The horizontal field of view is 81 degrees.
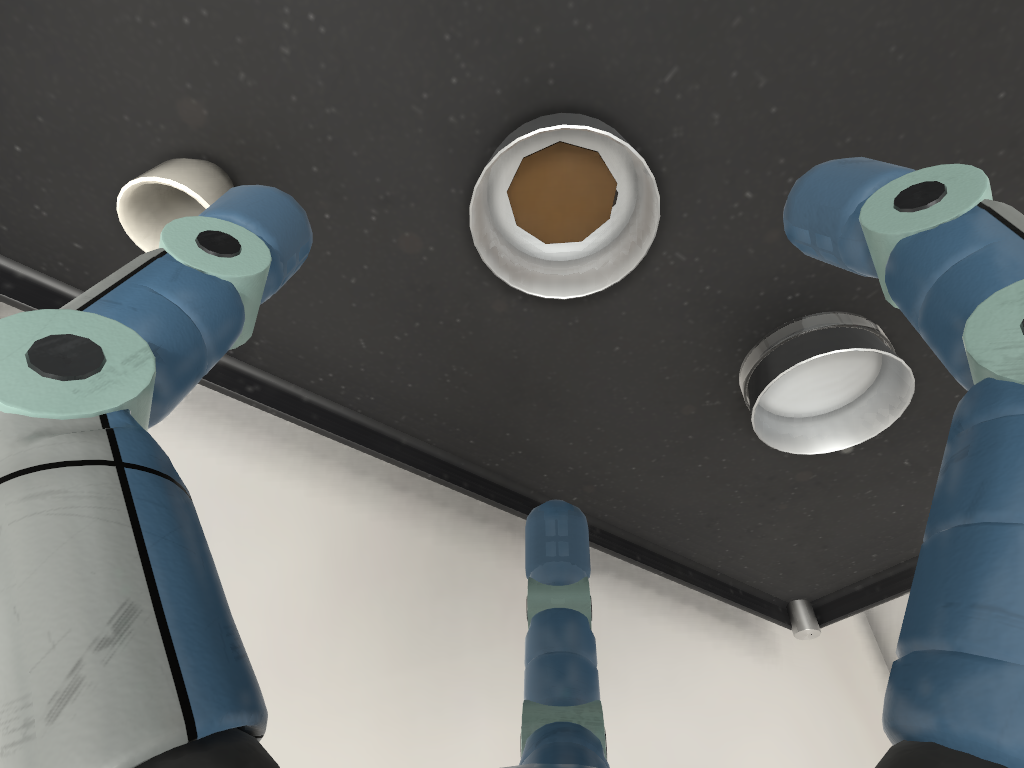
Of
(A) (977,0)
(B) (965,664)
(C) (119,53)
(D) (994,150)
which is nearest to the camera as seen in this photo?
(B) (965,664)

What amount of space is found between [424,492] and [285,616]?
0.14m

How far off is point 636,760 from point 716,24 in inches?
18.45

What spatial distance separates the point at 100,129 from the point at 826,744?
74.7 cm

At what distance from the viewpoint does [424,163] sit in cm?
29.3

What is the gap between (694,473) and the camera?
457 millimetres

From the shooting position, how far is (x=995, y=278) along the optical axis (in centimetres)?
7.0

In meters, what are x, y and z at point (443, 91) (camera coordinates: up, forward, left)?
(0.133, 0.270, 0.031)

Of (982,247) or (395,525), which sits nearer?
(982,247)

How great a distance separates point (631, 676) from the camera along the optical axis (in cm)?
48.5

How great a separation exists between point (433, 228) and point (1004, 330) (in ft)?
0.92

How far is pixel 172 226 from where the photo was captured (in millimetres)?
94

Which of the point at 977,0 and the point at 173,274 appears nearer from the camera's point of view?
the point at 173,274

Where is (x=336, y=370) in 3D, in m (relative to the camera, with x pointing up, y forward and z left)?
(0.009, 0.391, 0.115)

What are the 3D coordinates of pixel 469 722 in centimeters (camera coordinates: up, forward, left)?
(-21.8, 38.3, 2.7)

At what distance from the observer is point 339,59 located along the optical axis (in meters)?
0.26

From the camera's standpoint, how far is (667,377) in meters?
0.39

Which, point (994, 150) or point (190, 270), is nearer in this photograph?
point (190, 270)

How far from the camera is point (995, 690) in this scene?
4.5cm

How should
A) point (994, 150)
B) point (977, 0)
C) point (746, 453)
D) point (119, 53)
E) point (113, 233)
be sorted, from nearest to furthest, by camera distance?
point (977, 0)
point (119, 53)
point (994, 150)
point (113, 233)
point (746, 453)

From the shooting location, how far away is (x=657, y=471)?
0.46 m

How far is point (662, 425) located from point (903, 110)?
0.742ft

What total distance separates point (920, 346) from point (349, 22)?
36.3cm
